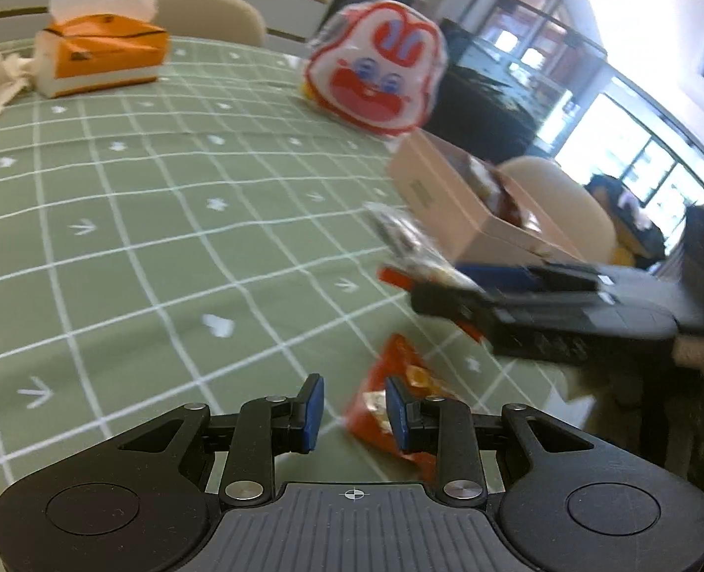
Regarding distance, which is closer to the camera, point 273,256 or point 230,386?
point 230,386

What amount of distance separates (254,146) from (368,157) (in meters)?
0.174

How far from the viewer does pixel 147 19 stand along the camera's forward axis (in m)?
0.327

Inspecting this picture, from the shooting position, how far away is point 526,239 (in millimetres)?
349

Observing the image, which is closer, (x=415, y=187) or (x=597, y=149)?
(x=415, y=187)

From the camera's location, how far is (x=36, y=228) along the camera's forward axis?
0.170 m

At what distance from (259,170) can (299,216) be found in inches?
2.80

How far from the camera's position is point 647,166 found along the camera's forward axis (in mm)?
3113

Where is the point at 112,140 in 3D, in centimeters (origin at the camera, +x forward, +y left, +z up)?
(26.4, 21.3, 13.2)

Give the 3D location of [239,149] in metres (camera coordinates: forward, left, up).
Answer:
(0.344, 0.113, 0.137)

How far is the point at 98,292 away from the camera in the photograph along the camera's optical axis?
169mm

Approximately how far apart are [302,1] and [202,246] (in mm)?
1528

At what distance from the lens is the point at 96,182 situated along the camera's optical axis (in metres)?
0.222

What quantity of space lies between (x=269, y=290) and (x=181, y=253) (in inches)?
2.43

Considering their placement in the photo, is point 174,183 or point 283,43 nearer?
point 174,183

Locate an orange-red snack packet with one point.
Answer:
(375, 383)

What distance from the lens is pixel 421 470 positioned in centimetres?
18.3

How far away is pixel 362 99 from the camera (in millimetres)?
524
